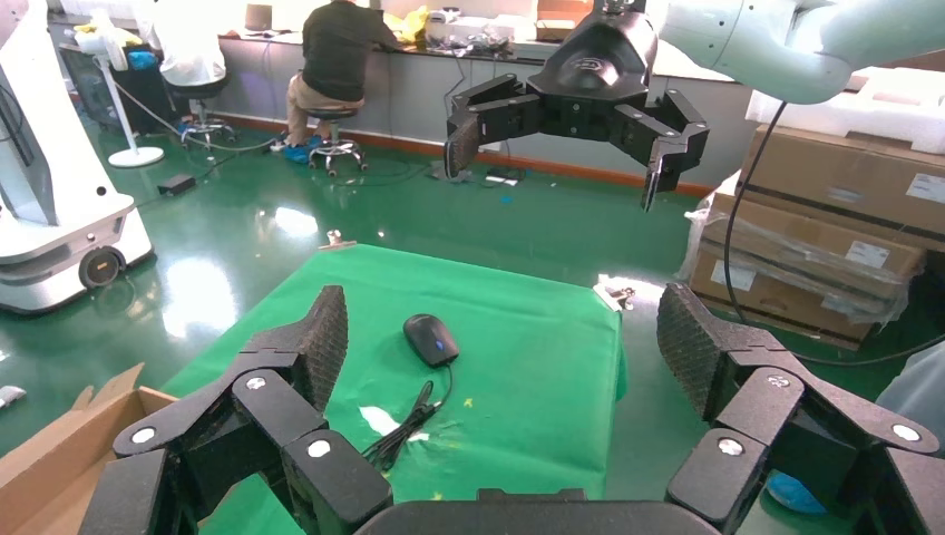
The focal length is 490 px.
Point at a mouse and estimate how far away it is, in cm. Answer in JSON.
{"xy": [430, 337], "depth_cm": 72.6}
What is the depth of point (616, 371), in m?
0.722
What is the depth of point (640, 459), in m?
1.521
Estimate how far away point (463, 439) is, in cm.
60.8
